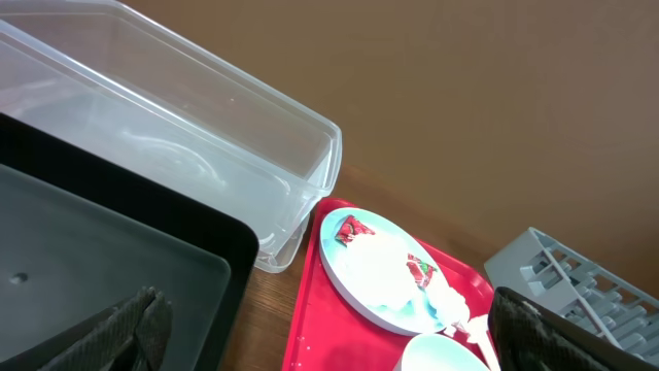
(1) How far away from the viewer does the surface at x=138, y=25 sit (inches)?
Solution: 15.5in.
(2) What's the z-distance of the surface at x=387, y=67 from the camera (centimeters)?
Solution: 55.1cm.
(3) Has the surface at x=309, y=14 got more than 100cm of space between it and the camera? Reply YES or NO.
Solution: NO.
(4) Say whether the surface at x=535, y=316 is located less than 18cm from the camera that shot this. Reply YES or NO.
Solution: YES.
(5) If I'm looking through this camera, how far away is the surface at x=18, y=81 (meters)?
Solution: 0.273m.
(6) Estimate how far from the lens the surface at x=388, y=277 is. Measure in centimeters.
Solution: 37.8cm.
